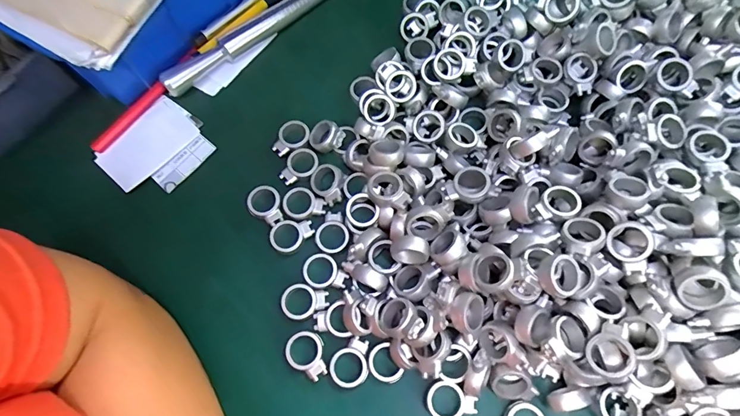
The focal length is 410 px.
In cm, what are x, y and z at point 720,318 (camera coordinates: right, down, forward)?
(20.6, 6.5, 24.0)

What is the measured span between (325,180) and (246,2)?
0.208 metres

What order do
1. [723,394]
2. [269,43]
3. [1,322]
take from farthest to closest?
[269,43]
[723,394]
[1,322]

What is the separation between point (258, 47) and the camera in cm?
39.0

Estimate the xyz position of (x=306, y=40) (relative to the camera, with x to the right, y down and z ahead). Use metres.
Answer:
(-0.063, -0.166, 0.404)

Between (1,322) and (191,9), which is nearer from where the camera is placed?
(1,322)

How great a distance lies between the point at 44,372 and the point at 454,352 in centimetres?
23.5

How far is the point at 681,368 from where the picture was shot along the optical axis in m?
0.236

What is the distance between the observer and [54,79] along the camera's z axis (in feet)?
1.167

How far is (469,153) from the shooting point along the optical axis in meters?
0.336

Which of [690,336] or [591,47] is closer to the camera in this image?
[690,336]

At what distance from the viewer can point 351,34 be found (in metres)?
0.416

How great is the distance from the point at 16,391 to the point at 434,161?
28.3cm

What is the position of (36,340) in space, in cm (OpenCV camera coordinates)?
(-15.8, 6.3, 19.3)

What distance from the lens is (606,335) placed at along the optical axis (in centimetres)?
25.3

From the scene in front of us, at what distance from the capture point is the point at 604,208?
0.282 metres

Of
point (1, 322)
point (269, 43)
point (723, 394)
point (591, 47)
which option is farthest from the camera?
point (269, 43)

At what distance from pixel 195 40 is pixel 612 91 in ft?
1.221

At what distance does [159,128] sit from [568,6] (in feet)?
1.189

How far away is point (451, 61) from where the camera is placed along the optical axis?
0.343 m

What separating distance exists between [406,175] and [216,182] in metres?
0.163

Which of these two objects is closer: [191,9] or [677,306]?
[677,306]

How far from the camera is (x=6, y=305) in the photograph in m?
0.185
